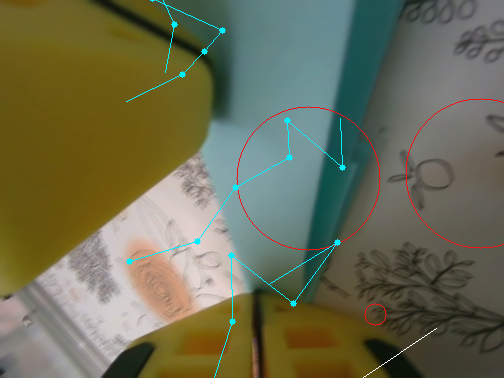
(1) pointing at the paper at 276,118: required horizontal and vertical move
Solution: Right by 0.3 centimeters, up by 5.9 centimeters.
